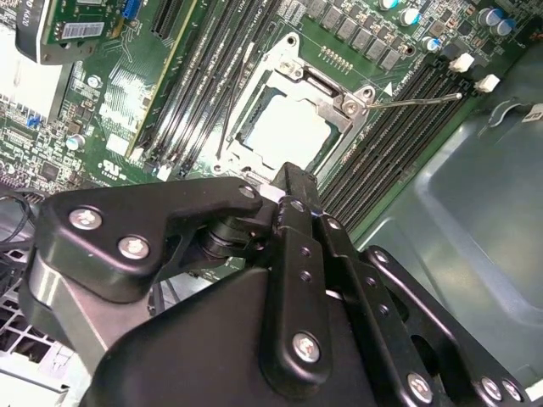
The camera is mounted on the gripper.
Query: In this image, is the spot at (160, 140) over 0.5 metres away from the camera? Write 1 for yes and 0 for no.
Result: 0
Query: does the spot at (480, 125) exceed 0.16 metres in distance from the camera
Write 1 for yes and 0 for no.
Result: 1
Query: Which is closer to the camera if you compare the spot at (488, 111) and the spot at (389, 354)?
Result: spot at (389, 354)
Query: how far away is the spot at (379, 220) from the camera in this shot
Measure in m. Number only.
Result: 0.249
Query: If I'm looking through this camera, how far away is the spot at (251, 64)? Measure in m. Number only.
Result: 0.203
